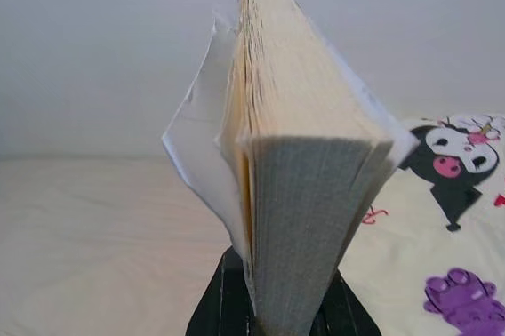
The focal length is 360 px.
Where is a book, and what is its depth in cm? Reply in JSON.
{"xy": [298, 188], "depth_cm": 6.0}
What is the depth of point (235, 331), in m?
0.07
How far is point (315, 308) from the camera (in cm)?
6.9
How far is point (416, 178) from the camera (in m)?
0.58
